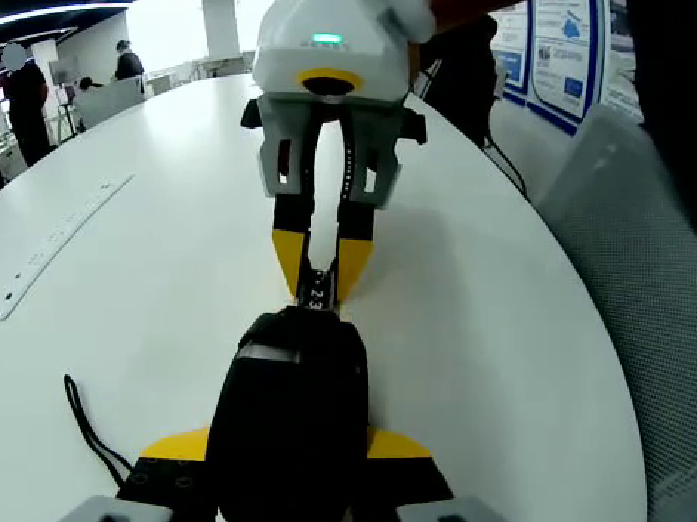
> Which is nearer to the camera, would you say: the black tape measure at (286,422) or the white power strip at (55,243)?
the black tape measure
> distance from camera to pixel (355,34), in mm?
98 mm
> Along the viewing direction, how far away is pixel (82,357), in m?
0.148 m
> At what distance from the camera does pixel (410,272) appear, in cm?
24.0 cm
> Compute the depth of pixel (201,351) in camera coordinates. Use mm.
169 mm
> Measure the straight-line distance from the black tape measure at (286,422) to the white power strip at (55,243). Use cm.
37.5 cm
